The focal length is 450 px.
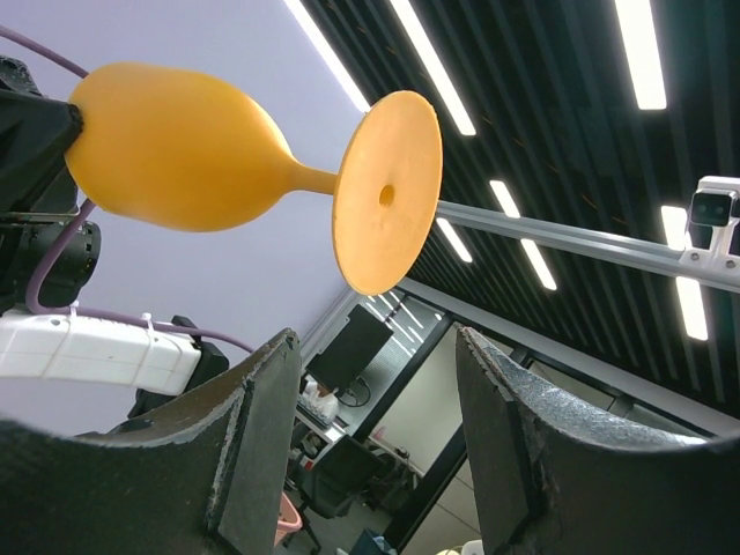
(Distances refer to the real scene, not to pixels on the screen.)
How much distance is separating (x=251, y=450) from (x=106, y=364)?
14.37 inches

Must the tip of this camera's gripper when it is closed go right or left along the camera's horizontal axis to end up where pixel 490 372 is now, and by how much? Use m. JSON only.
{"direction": "right", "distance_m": 0.025}

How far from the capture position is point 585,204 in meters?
2.516

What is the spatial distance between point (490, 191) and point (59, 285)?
2.952 m

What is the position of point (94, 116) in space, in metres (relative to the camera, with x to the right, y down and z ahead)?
(-0.127, -0.073, 0.202)

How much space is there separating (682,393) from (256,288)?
152.98 inches

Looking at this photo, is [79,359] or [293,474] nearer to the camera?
[79,359]

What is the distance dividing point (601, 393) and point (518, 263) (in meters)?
1.413

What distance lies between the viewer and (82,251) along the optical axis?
33.9cm

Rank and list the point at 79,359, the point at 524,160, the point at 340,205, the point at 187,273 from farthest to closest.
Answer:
the point at 524,160 → the point at 187,273 → the point at 79,359 → the point at 340,205

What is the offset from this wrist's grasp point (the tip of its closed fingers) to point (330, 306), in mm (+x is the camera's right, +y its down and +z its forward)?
(-100, 43, 833)

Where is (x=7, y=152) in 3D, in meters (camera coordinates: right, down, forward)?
(-0.178, -0.061, 0.216)

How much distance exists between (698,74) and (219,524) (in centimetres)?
202.8

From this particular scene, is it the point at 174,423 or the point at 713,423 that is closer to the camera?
the point at 174,423

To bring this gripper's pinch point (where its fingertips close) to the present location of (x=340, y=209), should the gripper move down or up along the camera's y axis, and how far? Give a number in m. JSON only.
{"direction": "up", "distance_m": 0.040}

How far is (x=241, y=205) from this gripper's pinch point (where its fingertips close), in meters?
0.097

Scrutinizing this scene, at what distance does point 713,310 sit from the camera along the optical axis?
2.592 metres

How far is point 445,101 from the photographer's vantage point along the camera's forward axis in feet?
8.201

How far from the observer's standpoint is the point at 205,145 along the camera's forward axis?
189mm

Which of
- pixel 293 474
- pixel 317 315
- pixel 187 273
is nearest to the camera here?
pixel 187 273

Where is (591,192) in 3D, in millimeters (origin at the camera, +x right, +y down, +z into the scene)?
(1160, -462, 2418)

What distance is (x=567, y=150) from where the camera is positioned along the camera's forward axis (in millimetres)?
2332

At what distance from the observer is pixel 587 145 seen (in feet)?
7.065

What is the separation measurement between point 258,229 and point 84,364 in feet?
1.577

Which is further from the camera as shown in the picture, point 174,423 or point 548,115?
point 548,115

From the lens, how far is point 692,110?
1669 millimetres

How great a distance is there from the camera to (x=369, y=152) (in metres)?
0.146
